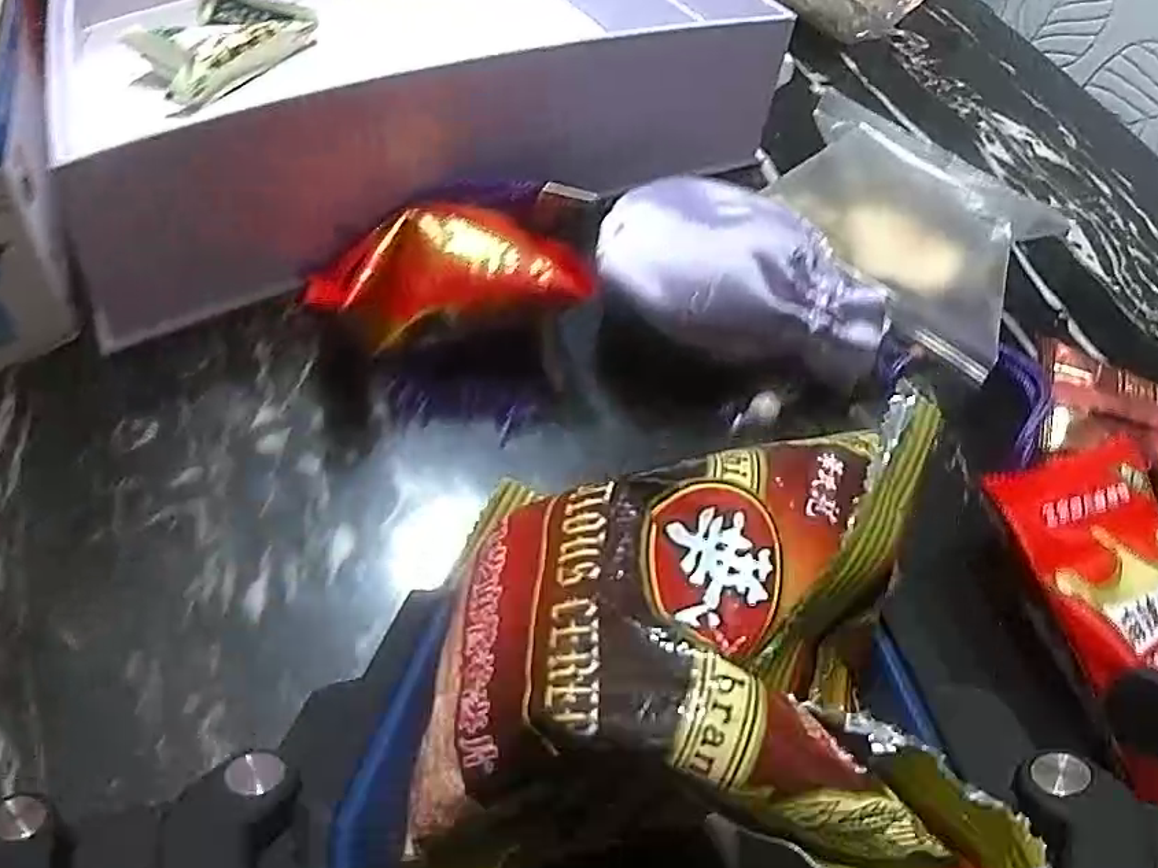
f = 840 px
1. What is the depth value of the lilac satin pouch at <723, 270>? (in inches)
8 in
